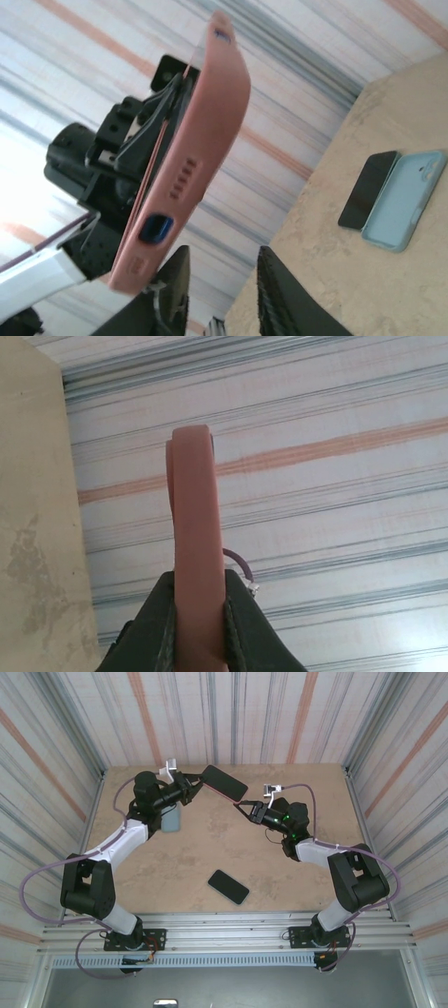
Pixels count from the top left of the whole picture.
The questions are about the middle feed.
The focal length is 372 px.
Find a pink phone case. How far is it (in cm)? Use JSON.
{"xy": [194, 519], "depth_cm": 8.9}
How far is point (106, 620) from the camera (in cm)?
76.8
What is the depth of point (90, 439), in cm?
81.9
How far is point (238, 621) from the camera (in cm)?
7.2
